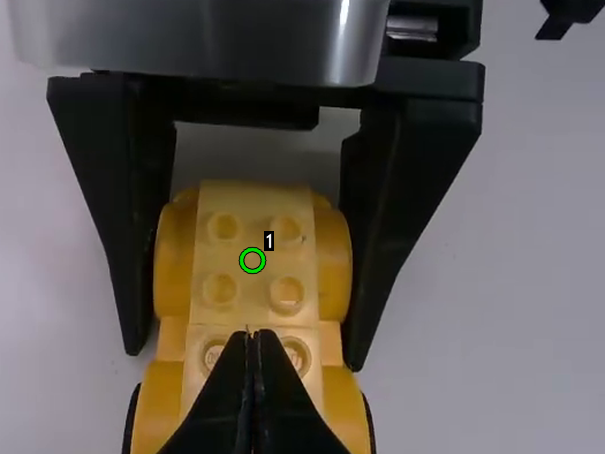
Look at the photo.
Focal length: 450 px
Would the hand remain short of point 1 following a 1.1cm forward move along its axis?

yes

